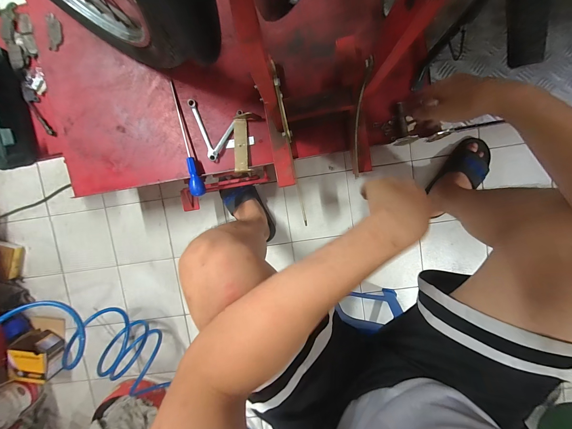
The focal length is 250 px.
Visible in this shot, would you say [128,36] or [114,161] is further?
[114,161]

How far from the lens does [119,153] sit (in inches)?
23.62

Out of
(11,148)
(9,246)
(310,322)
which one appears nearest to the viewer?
(310,322)

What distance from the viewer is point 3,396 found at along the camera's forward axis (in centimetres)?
72.8

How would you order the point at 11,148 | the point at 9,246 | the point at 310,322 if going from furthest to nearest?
the point at 9,246, the point at 11,148, the point at 310,322

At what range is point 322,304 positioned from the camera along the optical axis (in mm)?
231

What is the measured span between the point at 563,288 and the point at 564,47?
60.5cm

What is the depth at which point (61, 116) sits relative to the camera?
58.5cm

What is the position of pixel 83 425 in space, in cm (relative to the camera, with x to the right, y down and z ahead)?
(-71.9, 74.9, 87.3)

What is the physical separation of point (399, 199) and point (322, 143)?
0.360 m

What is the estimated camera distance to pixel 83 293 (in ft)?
2.735

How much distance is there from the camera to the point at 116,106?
1.926 ft

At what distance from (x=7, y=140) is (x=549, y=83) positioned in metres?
1.210

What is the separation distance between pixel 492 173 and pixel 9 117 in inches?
48.97

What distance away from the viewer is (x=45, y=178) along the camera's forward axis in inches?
30.84

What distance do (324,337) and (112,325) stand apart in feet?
2.790

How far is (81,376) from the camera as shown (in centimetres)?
84.1

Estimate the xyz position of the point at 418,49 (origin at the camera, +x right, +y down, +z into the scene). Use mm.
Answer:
(293, -366, 547)

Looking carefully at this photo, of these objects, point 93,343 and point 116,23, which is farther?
point 93,343

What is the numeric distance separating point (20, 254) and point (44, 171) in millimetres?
288

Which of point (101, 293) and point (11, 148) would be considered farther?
point (101, 293)

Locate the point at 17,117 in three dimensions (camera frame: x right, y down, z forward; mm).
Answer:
(-624, -225, 572)

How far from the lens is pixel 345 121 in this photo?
0.544 m
